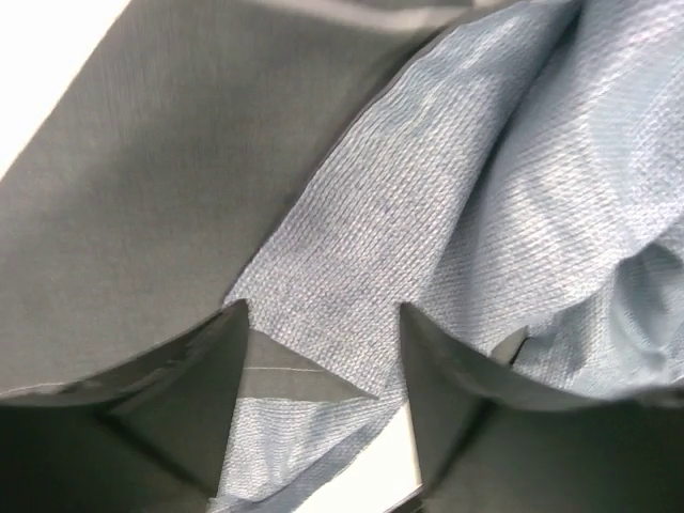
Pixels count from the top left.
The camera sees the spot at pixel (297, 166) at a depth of one hundred ninety-one millimetres.
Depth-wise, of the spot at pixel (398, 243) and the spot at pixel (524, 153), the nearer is the spot at pixel (524, 153).
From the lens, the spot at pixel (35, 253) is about one hundred seventy-five millimetres away.
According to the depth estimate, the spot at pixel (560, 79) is one hundred thirty-seven millimetres from the camera.
